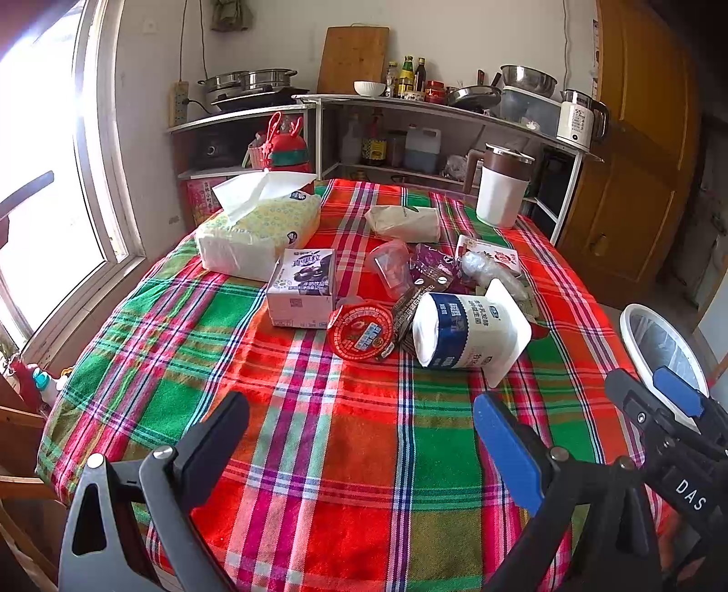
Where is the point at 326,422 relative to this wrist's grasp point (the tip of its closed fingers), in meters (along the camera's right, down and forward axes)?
(-0.020, 0.033, 0.032)

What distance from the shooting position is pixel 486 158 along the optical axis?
1.222 ft

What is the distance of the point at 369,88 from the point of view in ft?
2.497

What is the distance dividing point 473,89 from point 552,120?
0.403 meters

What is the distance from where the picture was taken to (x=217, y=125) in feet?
3.083

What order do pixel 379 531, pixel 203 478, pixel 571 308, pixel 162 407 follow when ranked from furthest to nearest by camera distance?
pixel 571 308, pixel 162 407, pixel 379 531, pixel 203 478

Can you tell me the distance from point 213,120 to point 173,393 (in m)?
1.155

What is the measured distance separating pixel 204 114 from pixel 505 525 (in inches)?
64.44

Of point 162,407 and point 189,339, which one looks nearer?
point 162,407

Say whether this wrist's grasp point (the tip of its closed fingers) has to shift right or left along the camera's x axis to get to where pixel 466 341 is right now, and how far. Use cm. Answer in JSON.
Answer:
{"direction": "right", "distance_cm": 6.4}

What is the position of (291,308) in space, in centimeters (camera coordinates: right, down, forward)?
(-5.2, -0.4, 20.8)

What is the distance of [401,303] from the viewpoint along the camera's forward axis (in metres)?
0.223

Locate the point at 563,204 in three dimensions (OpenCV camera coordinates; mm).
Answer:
(803, -431, 832)

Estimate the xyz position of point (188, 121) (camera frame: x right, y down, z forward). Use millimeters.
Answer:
(-810, -906, 905)

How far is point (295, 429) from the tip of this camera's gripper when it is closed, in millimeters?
61

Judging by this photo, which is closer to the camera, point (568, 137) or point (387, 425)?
point (387, 425)

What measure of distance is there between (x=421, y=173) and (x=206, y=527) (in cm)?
133.3

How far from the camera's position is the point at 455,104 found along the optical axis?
784 millimetres

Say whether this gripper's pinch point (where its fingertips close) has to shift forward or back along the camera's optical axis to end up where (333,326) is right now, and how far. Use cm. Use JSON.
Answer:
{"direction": "forward", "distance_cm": 5.4}

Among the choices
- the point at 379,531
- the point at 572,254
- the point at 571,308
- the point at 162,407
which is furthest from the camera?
the point at 572,254

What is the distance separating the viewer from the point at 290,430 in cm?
15.9

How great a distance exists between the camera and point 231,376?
0.182 meters

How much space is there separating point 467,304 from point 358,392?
0.301 ft

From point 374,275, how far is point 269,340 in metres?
0.127

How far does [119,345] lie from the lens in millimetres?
188

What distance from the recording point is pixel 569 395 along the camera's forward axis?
180mm

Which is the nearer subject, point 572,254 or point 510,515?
point 510,515
